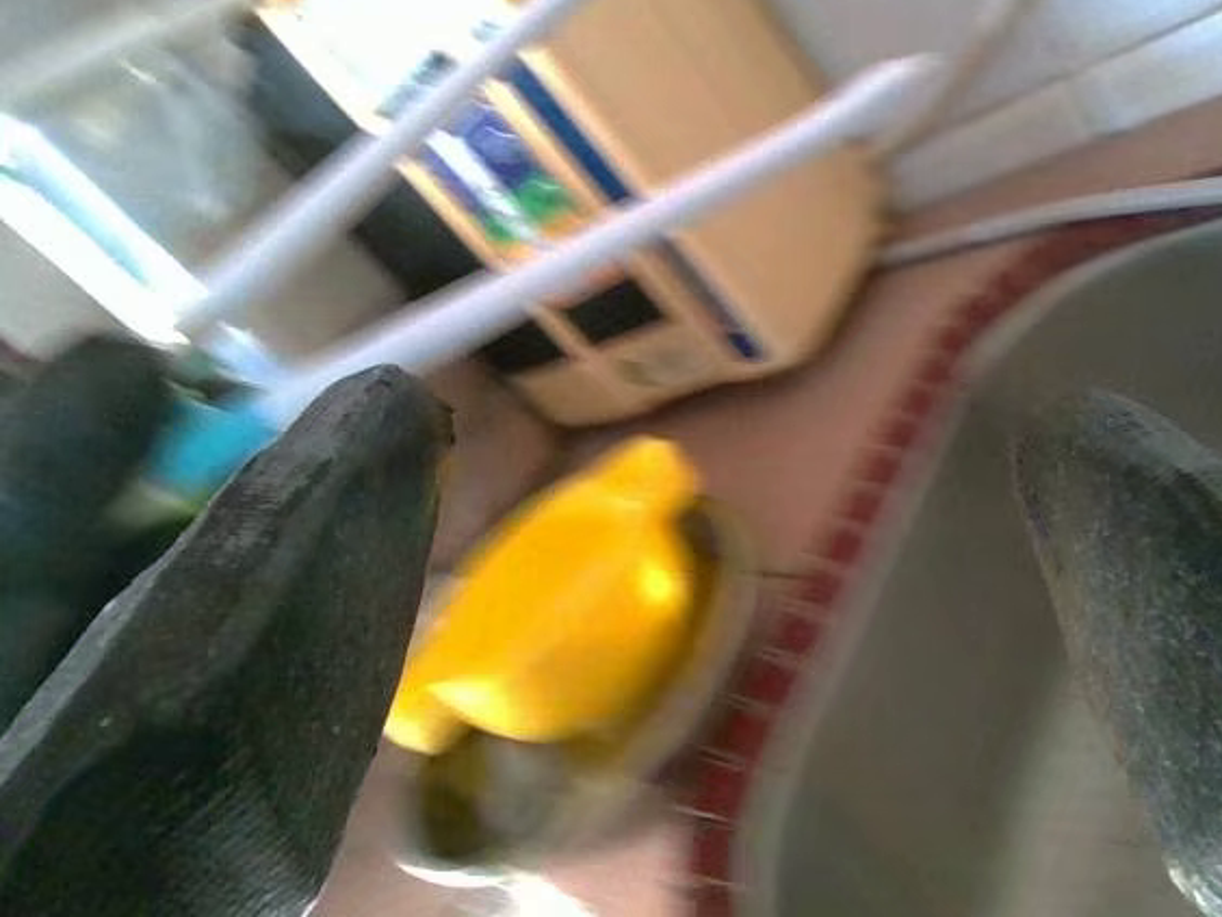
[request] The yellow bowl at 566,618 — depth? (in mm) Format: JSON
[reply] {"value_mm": 287}
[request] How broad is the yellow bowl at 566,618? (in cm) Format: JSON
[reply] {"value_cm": 13.9}
